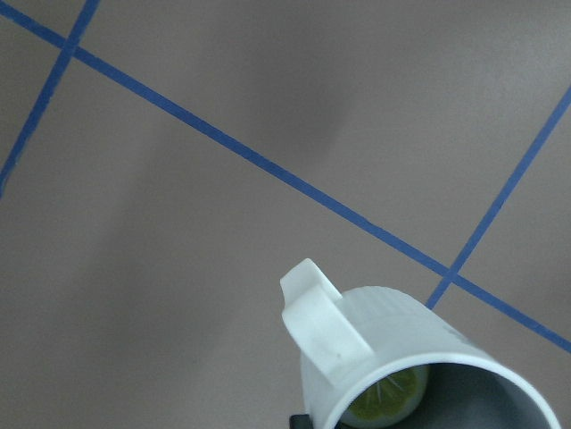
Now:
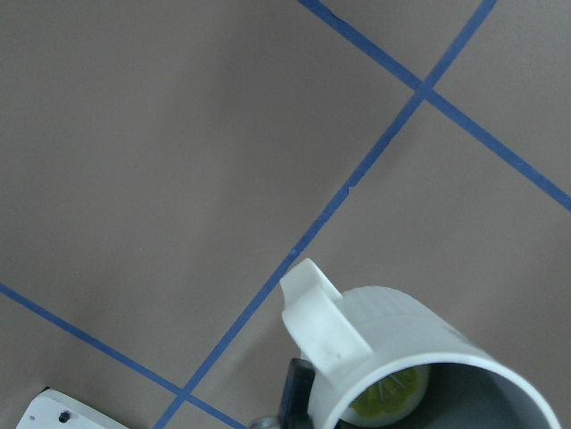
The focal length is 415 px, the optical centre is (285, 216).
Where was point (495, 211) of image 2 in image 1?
[519, 366]
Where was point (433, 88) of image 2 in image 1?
[458, 274]
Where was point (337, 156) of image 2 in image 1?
hidden
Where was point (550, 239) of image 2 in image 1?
[568, 383]
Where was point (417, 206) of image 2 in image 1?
hidden
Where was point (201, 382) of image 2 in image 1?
out of view
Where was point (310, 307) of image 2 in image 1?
moved
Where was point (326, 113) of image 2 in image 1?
hidden
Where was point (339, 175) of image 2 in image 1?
hidden
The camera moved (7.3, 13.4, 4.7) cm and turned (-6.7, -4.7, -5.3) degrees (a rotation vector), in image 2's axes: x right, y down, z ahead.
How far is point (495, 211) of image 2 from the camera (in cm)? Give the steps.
Match in image 1: (519, 366)
Lens distortion: small
Without the rotation = (519, 366) rotated by (6.7, 4.7, 5.3) degrees = (543, 341)
Shift in y = 341 - 211 = 130 px
Pixels from centre = 341 - 216 = 125 px
Depth = (focal length × move down - pixels from centre × move ahead) / shift = (415 × 13.4 - 125 × 4.7) / 130 = (5561 - 587.5) / 130 = 4973.5 / 130 = 38.3 cm
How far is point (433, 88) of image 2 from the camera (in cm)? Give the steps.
Match in image 1: (458, 274)
Lens distortion: small
Without the rotation = (458, 274) rotated by (6.7, 4.7, 5.3) degrees = (493, 244)
Shift in y = 244 - 88 = 156 px
Pixels from centre = 244 - 216 = 28 px
Depth = (focal length × move down - pixels from centre × move ahead) / shift = (415 × 13.4 - 28 × 4.7) / 156 = (5561 - 131.6) / 156 = 5429.4 / 156 = 34.8 cm
